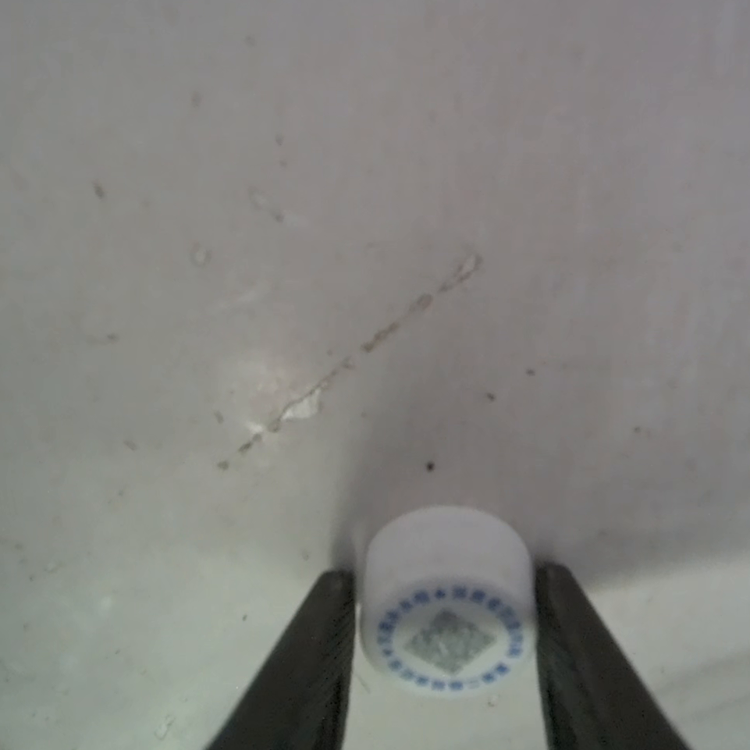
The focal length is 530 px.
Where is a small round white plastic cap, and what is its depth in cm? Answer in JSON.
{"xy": [445, 593], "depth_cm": 8.2}
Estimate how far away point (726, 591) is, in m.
0.099
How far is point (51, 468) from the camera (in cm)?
8.8
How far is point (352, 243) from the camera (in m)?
0.072
